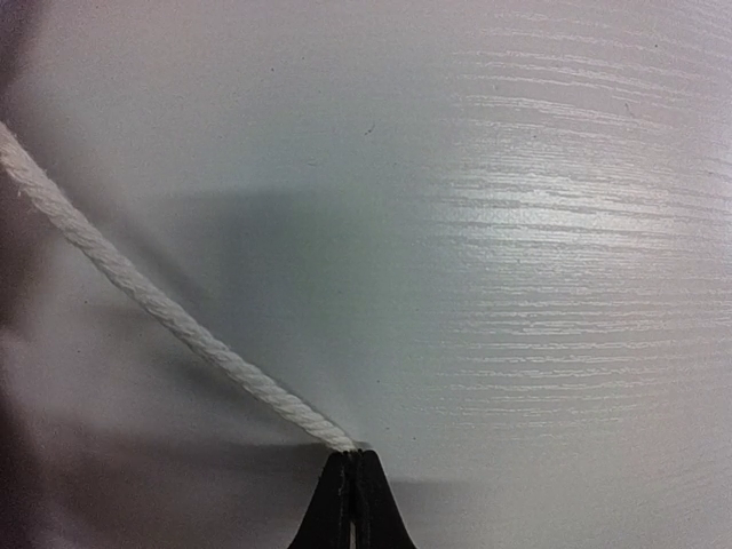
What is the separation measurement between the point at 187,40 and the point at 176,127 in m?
0.027

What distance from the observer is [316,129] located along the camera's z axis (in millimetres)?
88

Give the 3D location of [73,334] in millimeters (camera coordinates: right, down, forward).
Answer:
(-90, 21, 101)

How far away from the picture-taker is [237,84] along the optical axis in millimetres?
90

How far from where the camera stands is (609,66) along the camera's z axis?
78 millimetres

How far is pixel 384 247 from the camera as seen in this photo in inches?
3.48

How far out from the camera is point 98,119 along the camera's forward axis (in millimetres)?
95

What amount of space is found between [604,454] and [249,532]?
0.356 feet

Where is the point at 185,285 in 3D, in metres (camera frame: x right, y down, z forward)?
(-0.044, 0.005, 0.095)

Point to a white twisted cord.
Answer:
(149, 303)

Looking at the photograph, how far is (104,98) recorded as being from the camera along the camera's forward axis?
95mm

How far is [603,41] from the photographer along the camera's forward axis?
3.05 inches

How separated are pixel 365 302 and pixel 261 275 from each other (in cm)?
2.6

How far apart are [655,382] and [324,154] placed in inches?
4.25

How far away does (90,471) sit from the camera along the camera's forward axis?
107 mm
